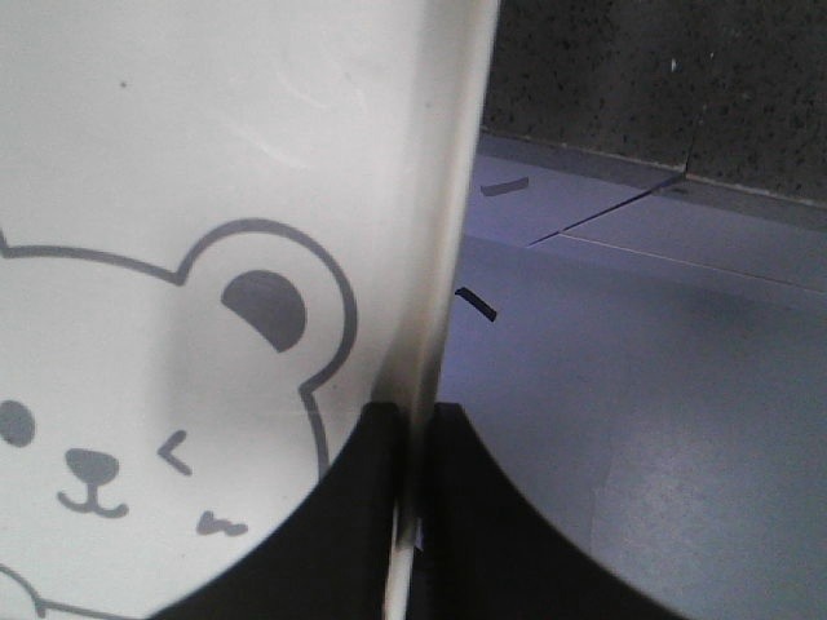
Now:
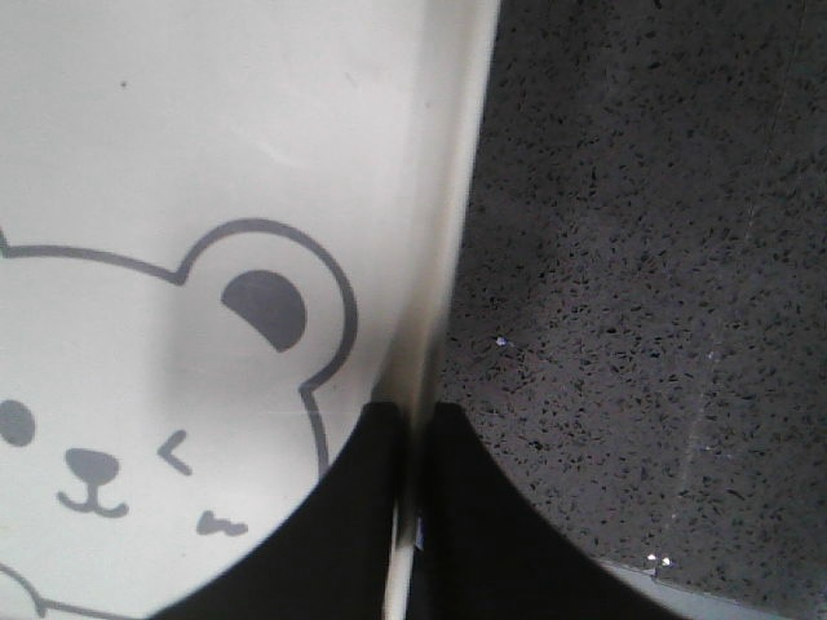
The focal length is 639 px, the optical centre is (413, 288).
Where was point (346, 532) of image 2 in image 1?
on the gripper
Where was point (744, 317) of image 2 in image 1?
out of view
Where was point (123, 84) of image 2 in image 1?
moved
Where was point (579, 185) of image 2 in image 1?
out of view
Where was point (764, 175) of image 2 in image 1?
out of view
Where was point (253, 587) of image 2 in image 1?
on the gripper
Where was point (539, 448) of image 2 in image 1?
[569, 51]
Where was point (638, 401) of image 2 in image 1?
out of view
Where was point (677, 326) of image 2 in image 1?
out of view
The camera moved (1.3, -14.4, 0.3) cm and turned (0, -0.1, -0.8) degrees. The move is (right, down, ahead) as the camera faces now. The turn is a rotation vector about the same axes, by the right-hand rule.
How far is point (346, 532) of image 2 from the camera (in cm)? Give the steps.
Same point in image 1: it moves with the camera, so can't triangulate
Depth ≈ 7.5 cm
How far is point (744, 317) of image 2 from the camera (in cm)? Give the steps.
Same point in image 1: out of view, so can't triangulate
Depth ≈ 22.5 cm
